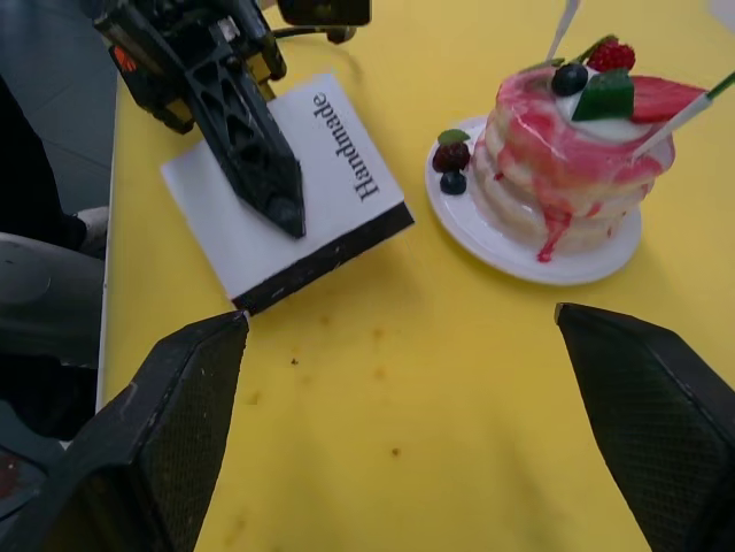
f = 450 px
camera to the spot at (234, 376) distance pls
Answer in metres.
0.096 m
checking depth order, the spot at (624, 247) or the spot at (177, 196) nearer the camera?
The spot at (177, 196)
Estimate the true distance between the spot at (624, 247) and the spot at (260, 176). Answer in metres.
0.188 m
Depth check: is the spot at (629, 451) in front of the spot at (260, 176) from the camera's point of view? True or false?
True
Work out how far the spot at (240, 50) is from the camera's viewpoint. Answer in metres.
0.181 m
From this vantage point, how far off is the spot at (424, 443)? Answer in metres.
0.183 m
If you stretched a string from the spot at (177, 196) straight to the spot at (629, 451), how long would it be? Answer in metres.
0.174 m
